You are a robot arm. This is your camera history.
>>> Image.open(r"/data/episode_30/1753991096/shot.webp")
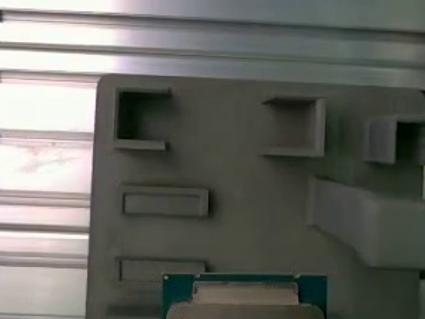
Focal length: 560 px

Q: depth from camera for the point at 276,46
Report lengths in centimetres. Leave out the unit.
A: 37.1
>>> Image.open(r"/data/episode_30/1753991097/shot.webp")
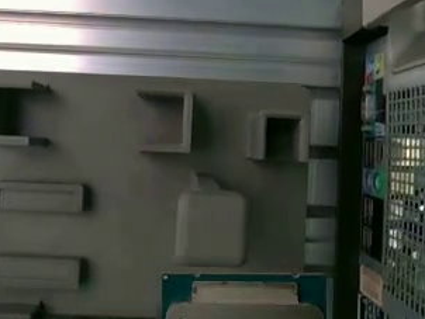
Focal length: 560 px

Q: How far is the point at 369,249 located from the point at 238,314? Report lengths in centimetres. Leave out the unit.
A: 21.1
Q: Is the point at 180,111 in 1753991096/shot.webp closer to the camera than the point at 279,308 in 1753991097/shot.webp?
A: No.
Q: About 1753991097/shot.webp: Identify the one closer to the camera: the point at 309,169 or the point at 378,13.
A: point at 378,13
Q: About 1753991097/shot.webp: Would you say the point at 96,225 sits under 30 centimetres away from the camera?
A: No.
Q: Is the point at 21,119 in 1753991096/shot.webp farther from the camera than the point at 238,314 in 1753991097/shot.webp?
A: Yes.
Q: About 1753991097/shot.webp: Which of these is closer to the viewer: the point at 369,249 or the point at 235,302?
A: point at 235,302
